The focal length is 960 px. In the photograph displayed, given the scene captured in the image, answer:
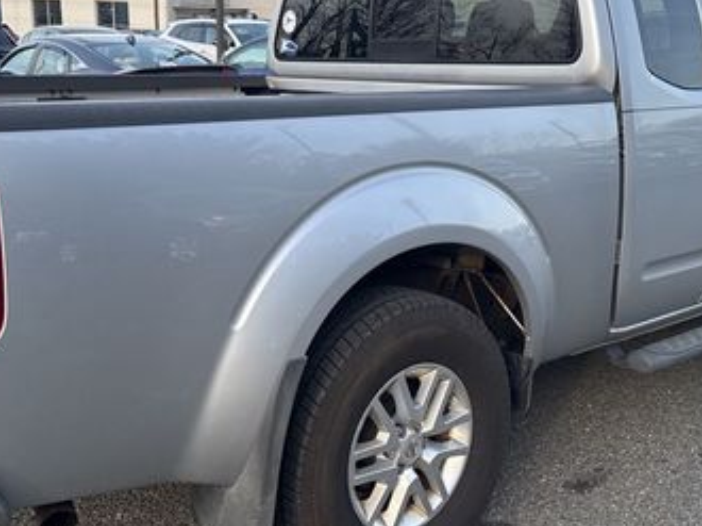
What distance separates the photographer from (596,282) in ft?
10.7

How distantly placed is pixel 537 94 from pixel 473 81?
0.65 m

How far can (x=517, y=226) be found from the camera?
9.59 feet

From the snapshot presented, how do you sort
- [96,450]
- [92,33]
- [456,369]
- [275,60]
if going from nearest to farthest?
[96,450] → [456,369] → [275,60] → [92,33]

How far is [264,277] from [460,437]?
3.08 feet

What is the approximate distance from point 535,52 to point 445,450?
1.47 m

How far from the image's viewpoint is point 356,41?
4170 millimetres

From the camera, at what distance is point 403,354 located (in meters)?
2.63

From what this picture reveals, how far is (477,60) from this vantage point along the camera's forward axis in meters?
3.62

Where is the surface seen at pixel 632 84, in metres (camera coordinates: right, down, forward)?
(0.96, -0.61, 3.26)

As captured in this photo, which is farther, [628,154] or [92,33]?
[92,33]

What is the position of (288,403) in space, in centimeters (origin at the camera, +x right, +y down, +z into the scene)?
(-16, 35, 240)

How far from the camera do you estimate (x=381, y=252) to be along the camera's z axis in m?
2.56

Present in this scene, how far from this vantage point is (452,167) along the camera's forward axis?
9.04ft

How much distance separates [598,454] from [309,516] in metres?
1.60

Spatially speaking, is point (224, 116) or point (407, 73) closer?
point (224, 116)

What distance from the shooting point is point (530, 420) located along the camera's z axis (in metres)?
4.03

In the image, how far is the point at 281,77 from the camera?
15.3 feet

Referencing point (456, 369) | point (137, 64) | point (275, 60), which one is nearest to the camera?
point (456, 369)

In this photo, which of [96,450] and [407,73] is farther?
[407,73]

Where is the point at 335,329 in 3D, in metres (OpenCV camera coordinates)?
(-0.04, 0.18, 2.58)

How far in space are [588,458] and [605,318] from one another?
0.63 m

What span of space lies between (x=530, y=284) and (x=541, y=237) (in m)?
0.15
